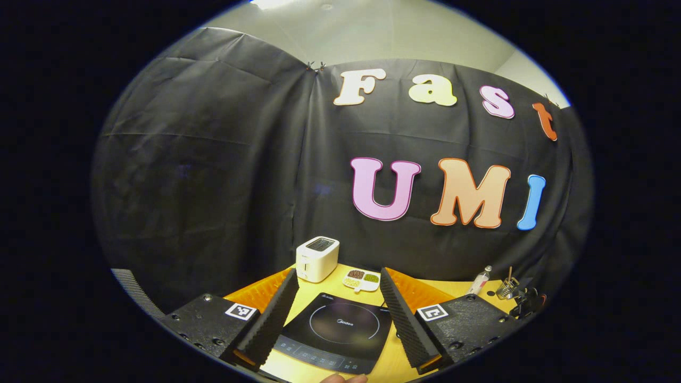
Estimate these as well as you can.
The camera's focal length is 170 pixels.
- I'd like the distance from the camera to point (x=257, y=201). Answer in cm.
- 71 cm
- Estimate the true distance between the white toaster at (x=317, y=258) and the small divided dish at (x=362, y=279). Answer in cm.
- 25 cm
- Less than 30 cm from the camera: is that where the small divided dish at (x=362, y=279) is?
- no
